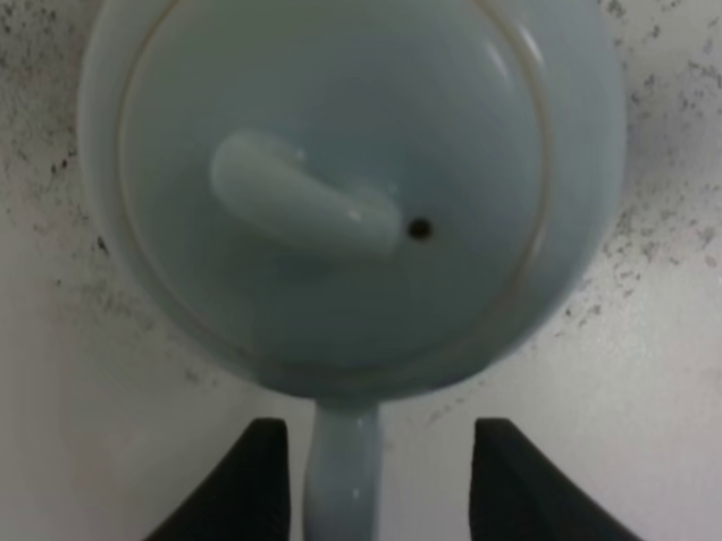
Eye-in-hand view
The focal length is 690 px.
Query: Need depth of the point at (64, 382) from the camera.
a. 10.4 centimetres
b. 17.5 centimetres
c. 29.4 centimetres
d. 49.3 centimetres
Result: b
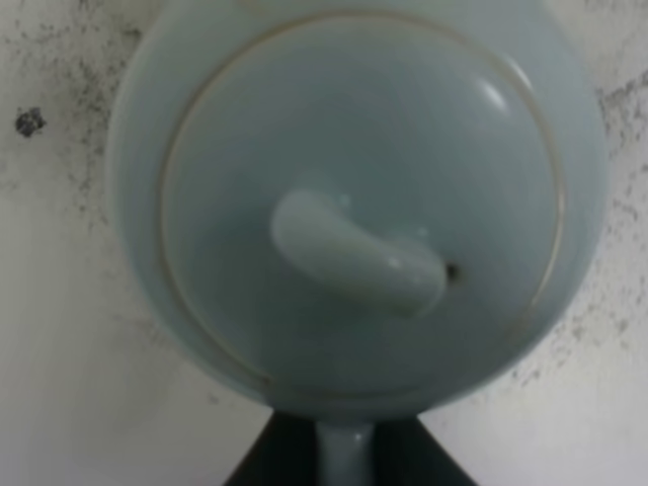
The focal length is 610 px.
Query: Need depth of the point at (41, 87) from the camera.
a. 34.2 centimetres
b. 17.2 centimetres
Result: b
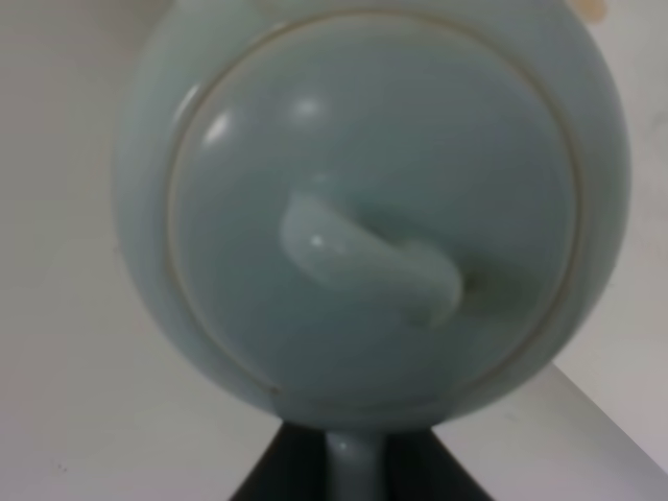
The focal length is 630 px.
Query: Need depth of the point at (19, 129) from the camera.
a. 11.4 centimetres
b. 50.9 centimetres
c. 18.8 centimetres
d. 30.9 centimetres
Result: d
